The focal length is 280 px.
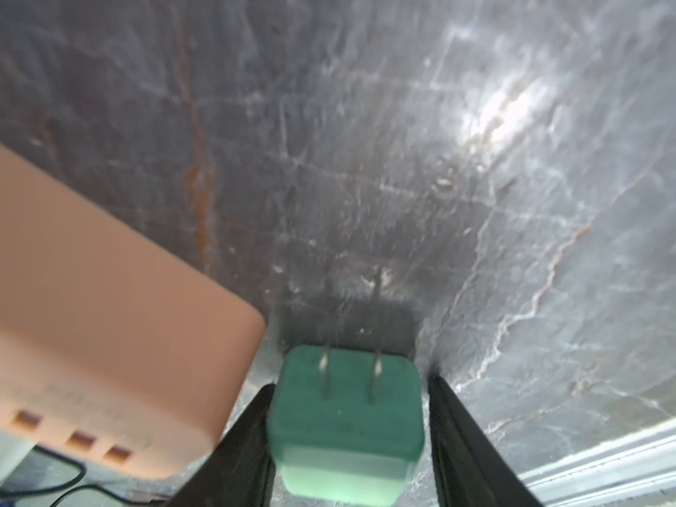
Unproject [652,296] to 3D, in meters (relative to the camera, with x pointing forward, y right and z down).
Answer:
(0.066, 0.078, 0.010)

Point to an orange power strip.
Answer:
(85,307)

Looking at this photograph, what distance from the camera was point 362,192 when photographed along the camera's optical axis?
0.062m

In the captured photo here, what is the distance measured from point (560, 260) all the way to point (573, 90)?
3.5 cm

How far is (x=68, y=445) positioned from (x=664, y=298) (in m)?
0.155

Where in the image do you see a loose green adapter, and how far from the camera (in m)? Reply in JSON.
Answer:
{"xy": [344, 421], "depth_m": 0.075}

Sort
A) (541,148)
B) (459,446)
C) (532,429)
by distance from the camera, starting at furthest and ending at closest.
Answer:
1. (532,429)
2. (459,446)
3. (541,148)

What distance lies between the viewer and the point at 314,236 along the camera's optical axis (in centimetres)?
7.0

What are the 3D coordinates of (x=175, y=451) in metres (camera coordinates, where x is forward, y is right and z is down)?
(0.074, -0.040, 0.046)

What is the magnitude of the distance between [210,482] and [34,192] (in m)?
0.070

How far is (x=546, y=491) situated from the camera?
13.7cm

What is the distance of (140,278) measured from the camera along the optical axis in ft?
0.231

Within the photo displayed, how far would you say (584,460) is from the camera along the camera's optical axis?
0.115m

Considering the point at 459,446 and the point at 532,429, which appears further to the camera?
the point at 532,429

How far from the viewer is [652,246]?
0.059 meters

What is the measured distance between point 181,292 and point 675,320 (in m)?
0.127

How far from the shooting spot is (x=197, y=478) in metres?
0.064

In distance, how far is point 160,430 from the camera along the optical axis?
0.225 ft

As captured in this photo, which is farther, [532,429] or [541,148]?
[532,429]
